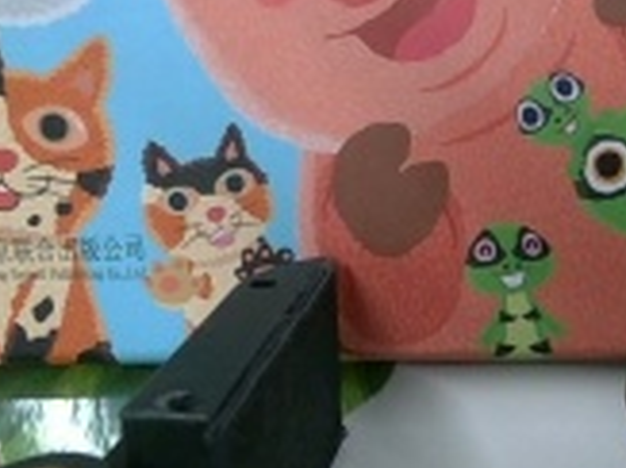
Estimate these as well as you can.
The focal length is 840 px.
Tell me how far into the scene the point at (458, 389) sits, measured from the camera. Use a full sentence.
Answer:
The point at (458, 389) lies at roughly 105 millimeters from the camera.
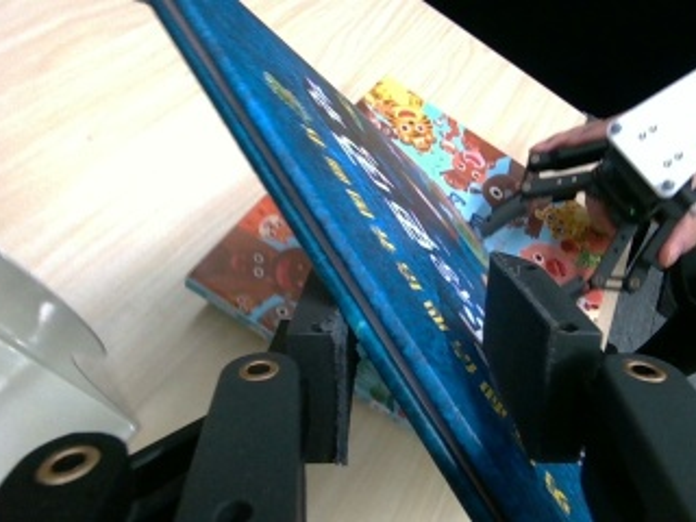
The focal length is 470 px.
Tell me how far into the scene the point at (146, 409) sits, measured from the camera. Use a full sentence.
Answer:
The point at (146, 409) lies at roughly 273 millimeters from the camera.
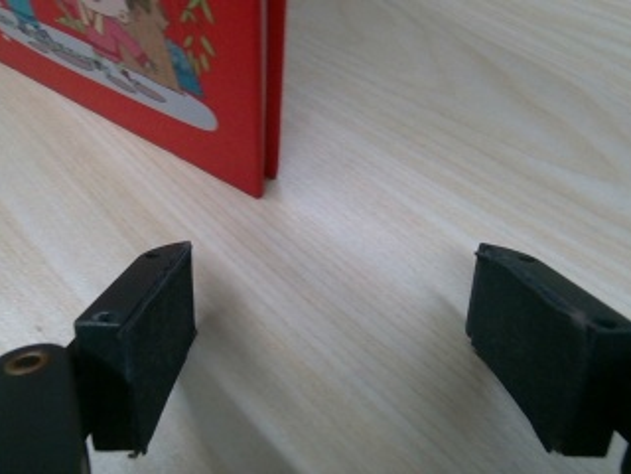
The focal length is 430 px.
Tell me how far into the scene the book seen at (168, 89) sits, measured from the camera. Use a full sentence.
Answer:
The book seen at (168, 89) lies at roughly 92 millimeters from the camera.
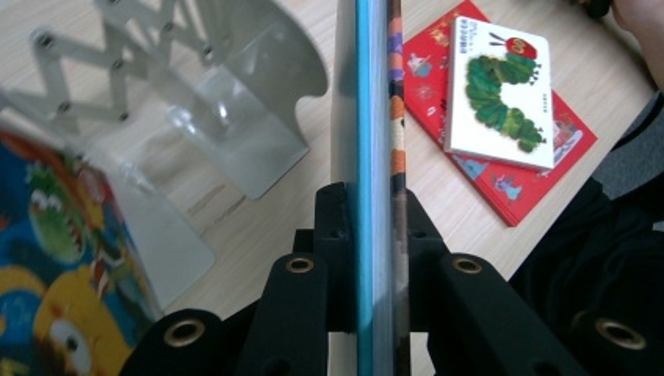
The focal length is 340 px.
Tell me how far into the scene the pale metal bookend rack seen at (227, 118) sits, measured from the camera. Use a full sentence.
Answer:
The pale metal bookend rack seen at (227, 118) lies at roughly 364 millimeters from the camera.
